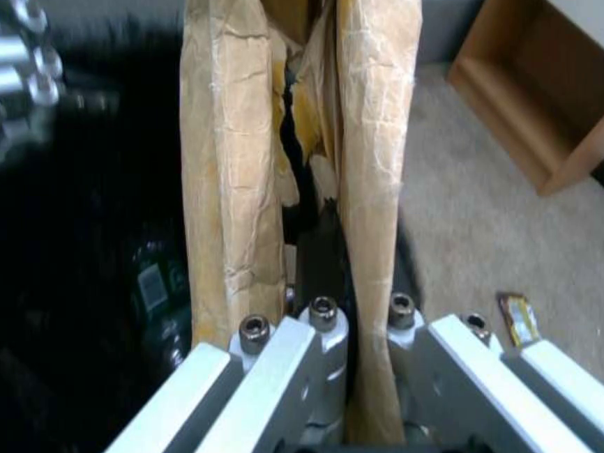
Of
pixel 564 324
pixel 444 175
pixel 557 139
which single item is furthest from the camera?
pixel 557 139

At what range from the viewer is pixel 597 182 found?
3.396 feet

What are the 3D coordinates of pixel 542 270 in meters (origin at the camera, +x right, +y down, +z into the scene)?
(0.541, 0.075, 0.746)

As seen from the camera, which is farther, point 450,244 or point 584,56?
point 584,56

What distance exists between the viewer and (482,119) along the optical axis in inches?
39.43

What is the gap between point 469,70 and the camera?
101.9 cm

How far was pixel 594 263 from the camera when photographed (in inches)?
32.14

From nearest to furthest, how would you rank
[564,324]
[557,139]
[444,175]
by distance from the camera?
1. [564,324]
2. [444,175]
3. [557,139]

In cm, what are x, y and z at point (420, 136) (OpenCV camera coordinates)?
(30.9, -17.6, 87.1)

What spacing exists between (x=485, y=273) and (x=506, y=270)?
65 mm

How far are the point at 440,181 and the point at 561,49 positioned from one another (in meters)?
0.65

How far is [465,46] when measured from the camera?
3.298 feet

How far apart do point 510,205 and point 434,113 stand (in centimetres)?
27.3

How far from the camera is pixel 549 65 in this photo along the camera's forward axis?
1076 millimetres

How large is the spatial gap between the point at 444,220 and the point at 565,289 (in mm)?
299

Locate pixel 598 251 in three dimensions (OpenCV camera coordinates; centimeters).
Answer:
(76.1, 4.9, 84.8)

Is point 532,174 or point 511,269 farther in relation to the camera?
point 532,174

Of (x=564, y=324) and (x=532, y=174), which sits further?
(x=532, y=174)

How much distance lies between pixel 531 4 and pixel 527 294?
758 millimetres

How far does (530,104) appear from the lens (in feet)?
3.33

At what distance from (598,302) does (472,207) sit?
318 mm

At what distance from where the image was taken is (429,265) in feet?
2.13

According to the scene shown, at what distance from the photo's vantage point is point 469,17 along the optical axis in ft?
3.40
